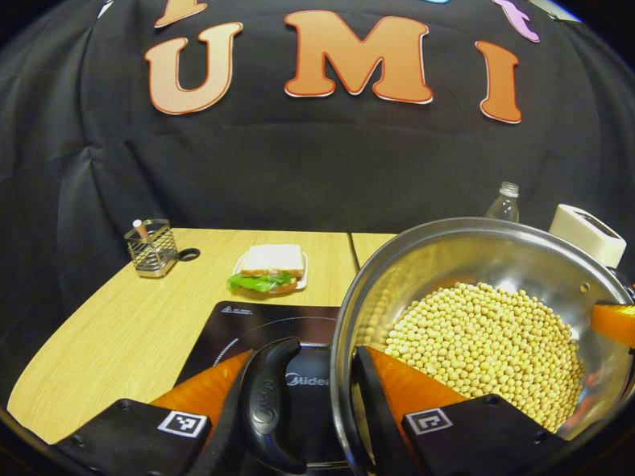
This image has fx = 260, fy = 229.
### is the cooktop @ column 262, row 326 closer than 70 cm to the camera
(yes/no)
Yes

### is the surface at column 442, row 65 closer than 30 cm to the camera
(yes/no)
No

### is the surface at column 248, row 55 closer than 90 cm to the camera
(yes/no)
Yes

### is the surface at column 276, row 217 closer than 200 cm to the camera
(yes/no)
Yes

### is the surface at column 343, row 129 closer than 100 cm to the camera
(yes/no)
Yes

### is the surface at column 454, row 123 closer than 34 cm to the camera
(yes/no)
No

